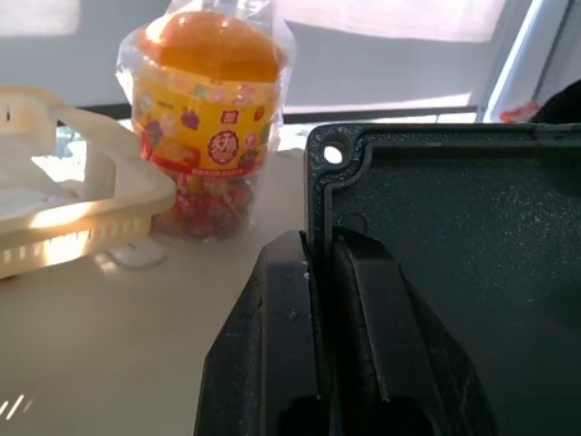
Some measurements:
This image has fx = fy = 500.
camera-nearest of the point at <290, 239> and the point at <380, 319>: the point at <380, 319>
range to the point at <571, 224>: 108 mm
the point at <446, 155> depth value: 103 mm
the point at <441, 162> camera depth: 105 mm
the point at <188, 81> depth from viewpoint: 443 mm
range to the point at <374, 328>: 66 mm
